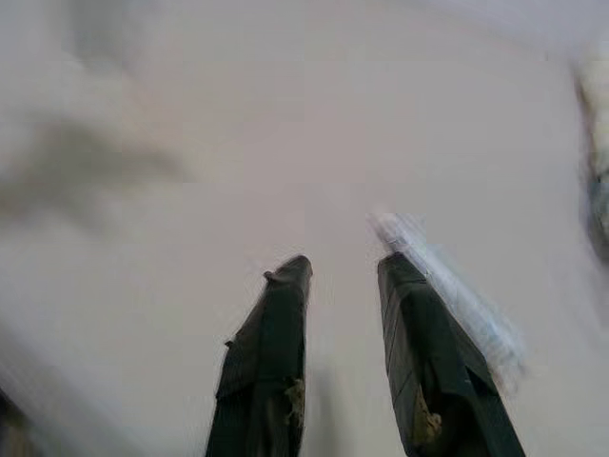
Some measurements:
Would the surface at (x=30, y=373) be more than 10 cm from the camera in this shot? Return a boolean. true
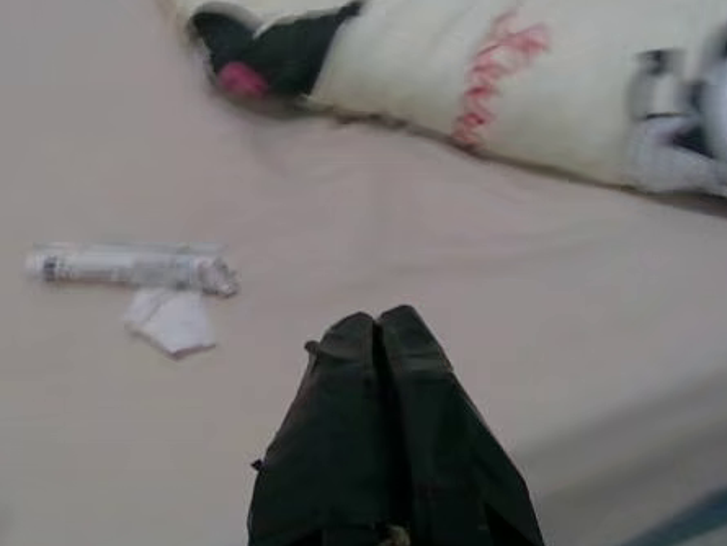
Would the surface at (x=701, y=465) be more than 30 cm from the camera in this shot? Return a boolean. true
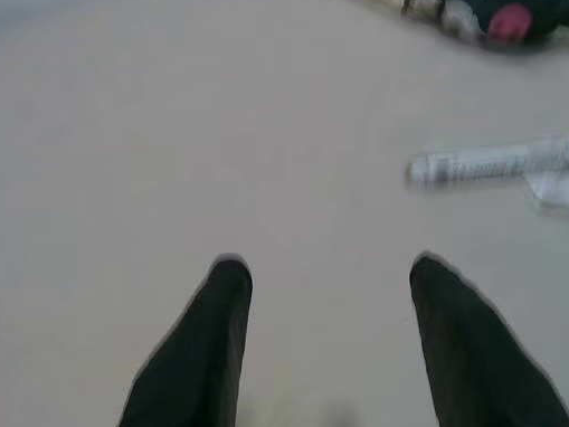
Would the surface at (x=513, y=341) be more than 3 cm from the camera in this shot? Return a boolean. true
